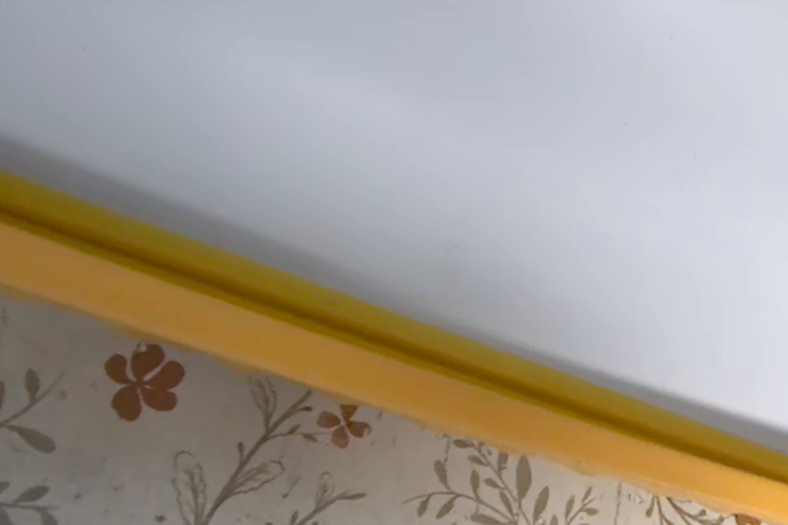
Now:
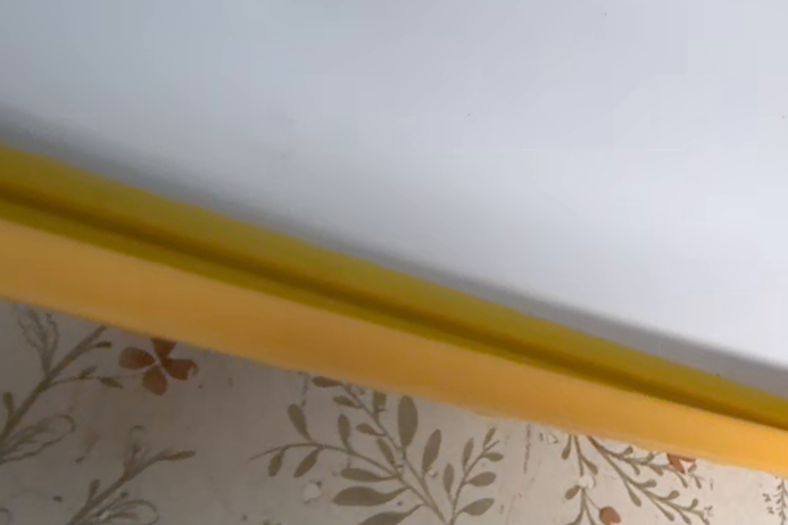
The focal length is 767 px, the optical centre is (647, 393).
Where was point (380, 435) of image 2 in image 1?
[502, 489]
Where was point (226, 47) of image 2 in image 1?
[415, 192]
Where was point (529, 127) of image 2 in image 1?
[631, 247]
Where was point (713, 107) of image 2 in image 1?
[782, 227]
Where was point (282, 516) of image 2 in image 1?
out of view
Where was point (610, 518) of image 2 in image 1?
out of view
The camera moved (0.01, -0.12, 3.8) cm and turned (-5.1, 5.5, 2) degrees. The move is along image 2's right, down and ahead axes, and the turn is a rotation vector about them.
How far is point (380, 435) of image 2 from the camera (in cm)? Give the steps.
In image 1: (502, 489)
Lens distortion: small
Without the rotation = (502, 489) rotated by (5.1, -5.5, -2) degrees = (428, 428)
Parallax in x = 428 - 380 = 48 px
Pixels from centre = 428 - 647 = -219 px
Depth = (focal length * move right - pixels from centre * move ahead) / parallax = (767 * 0.01 - (-219) * 3.8) / 48 = (7.67 - (-832.2)) / 48 = 839.87 / 48 = 17.5 cm
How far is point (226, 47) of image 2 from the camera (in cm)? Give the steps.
In image 1: (415, 192)
Lens distortion: small, but non-square pixels can throw off triangulation
Depth by eye ~ 13.9 cm
